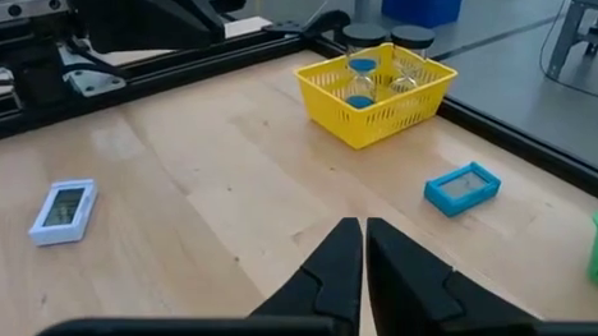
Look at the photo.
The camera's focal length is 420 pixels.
Along the camera's viewing axis, the point at [579, 12] is 205.7 cm out.
The z-distance from the camera to the point at [380, 150] is 43.6 cm.
The distance between the camera and the point at [446, 238] comes out to 33.7 cm.
Relative to the camera, the point at [441, 37] sits at a depth of 272.9 cm.
